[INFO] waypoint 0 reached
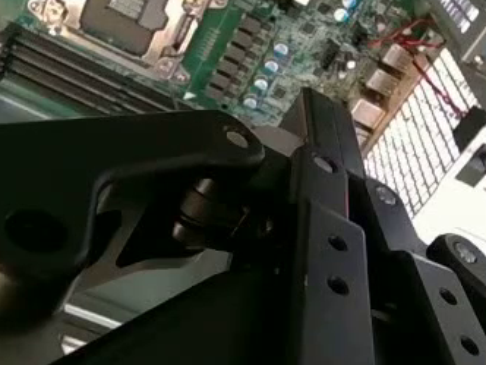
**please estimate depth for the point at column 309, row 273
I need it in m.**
0.080 m.

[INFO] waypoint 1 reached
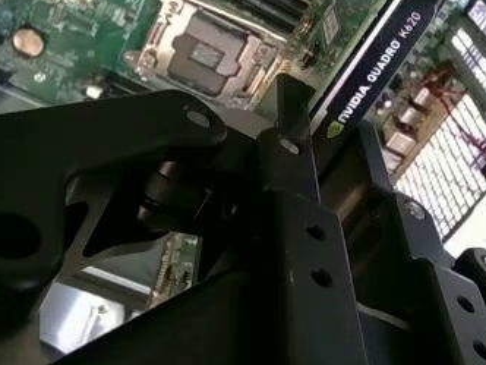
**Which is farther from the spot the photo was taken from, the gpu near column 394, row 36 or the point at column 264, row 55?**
The point at column 264, row 55.

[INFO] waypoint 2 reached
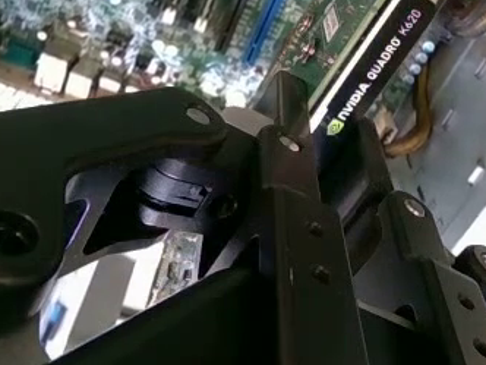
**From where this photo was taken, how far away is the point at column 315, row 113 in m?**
0.136 m.

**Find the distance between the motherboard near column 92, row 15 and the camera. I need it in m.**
0.388 m.

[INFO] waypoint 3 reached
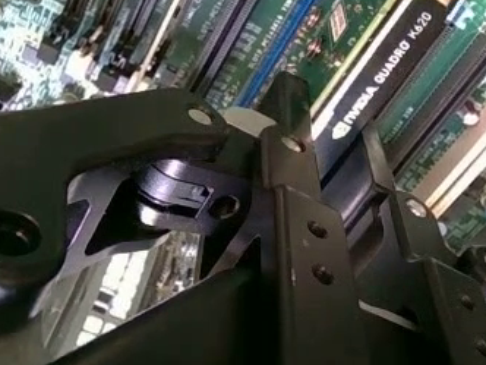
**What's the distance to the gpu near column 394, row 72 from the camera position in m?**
0.129 m.

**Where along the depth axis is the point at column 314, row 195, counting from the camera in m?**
0.103 m.

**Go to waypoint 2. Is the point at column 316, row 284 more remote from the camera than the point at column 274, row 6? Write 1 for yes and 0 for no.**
0

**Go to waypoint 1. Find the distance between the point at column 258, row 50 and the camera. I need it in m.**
0.405 m.

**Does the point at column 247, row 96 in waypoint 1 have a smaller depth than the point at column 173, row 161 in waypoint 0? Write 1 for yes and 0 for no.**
0

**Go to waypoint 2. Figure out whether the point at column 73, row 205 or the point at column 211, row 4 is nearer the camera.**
The point at column 73, row 205.

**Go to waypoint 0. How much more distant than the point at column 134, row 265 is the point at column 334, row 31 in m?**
0.233 m.

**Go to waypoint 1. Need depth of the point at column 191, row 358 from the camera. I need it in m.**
0.074 m.

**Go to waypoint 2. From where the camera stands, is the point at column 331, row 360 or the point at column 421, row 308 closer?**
The point at column 331, row 360.

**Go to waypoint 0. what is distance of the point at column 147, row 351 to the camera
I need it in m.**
0.069 m.

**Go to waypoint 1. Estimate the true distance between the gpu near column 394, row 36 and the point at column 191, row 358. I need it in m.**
0.084 m.

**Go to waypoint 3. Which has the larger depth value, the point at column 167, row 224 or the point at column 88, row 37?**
The point at column 88, row 37.

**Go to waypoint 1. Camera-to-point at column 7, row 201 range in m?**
0.075 m.

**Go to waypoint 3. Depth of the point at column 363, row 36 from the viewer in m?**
0.128 m.

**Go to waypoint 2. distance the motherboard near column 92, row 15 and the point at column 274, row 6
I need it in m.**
0.121 m.

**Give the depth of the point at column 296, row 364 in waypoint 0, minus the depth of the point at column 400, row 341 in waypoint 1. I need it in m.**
-0.021 m.

